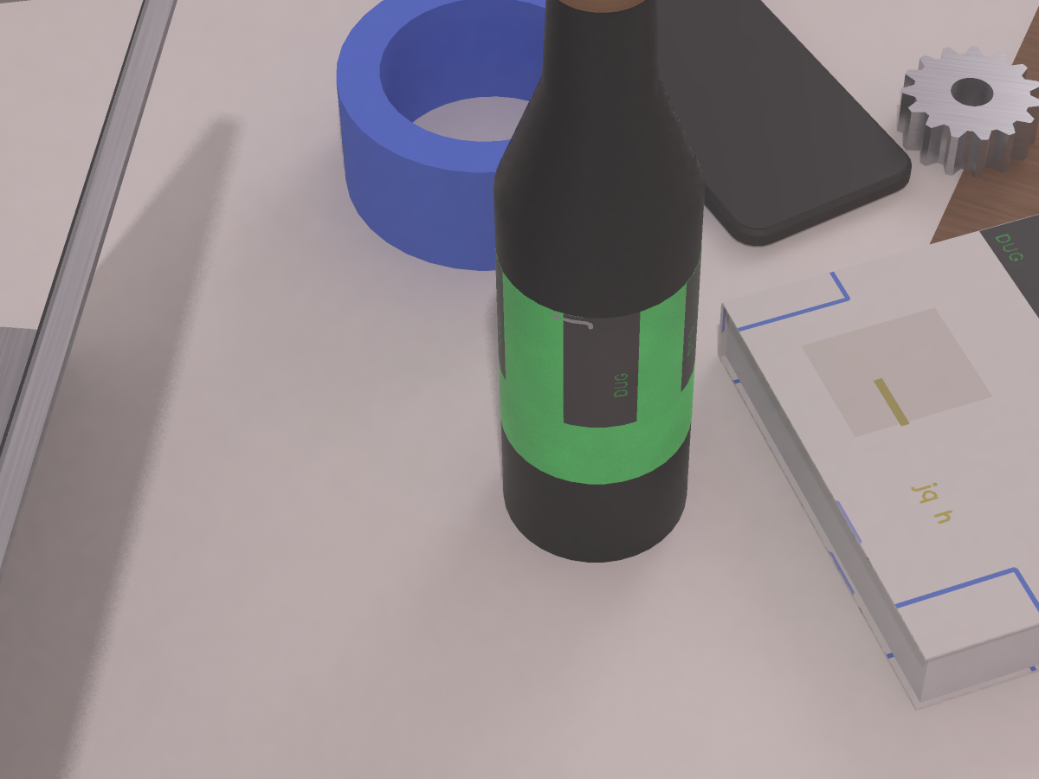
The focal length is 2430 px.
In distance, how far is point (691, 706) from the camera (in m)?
0.739

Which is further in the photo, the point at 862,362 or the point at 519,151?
the point at 862,362

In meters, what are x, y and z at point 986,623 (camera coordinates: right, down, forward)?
(0.139, 0.070, 0.724)

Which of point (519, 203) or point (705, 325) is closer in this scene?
point (519, 203)

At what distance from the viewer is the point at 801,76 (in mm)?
913

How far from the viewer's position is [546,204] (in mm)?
668

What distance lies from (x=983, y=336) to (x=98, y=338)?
0.301 m

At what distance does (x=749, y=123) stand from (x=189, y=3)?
230mm

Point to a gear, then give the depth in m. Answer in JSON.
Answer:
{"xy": [969, 111], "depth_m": 0.883}

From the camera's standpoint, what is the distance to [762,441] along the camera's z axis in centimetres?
80.7

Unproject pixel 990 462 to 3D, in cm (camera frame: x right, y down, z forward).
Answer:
(14.8, 2.3, 76.4)

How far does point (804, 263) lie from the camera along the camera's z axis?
0.861 m

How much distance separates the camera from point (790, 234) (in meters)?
0.867

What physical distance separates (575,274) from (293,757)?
0.173 m

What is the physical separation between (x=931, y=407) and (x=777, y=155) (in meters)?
0.144

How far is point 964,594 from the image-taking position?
2.399 ft

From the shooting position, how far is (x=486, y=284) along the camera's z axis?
2.809 ft

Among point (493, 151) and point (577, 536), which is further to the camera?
point (493, 151)
